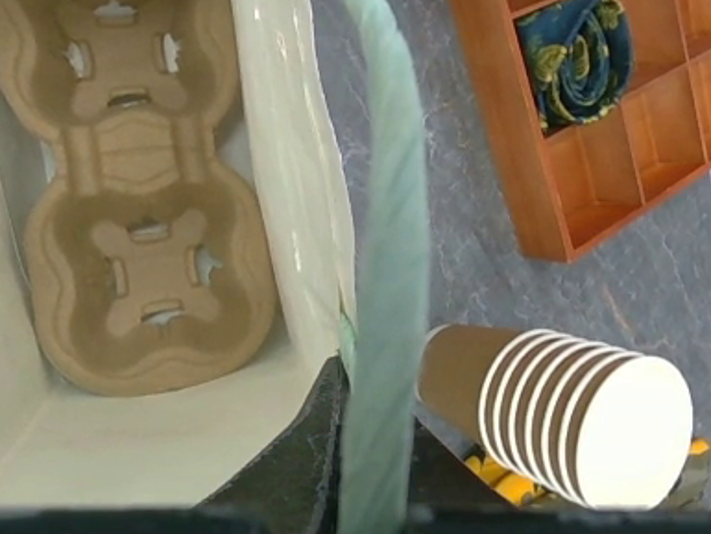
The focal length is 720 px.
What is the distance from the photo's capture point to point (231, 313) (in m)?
0.359

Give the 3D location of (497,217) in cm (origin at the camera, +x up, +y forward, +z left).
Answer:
(3.7, 53.3, -10.5)

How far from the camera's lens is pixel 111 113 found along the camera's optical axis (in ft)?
1.094

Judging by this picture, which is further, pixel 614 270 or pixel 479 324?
pixel 614 270

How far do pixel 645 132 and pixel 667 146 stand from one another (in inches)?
0.88

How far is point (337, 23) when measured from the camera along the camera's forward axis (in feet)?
1.464

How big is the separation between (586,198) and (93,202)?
385 millimetres

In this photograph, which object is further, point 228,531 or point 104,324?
point 104,324

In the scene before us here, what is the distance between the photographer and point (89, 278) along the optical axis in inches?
13.46

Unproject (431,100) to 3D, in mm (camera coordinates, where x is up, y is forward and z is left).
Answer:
(113, 489, -52)

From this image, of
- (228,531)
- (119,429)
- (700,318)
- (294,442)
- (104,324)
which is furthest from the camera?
(700,318)

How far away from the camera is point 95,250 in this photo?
34.6 cm

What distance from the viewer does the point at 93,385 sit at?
0.338 m

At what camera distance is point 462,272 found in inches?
20.54

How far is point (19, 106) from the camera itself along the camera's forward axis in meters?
0.317

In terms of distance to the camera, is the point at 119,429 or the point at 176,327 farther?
the point at 176,327

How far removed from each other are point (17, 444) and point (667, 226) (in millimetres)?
549

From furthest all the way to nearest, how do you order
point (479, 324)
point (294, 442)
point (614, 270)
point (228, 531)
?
point (614, 270)
point (479, 324)
point (294, 442)
point (228, 531)

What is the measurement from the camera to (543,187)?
1.620ft

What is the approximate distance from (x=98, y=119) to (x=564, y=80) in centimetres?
30.1

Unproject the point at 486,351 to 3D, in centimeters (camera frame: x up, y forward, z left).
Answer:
(-5.2, 44.0, -8.0)

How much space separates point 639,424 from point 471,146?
0.227 meters

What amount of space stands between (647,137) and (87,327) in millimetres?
472
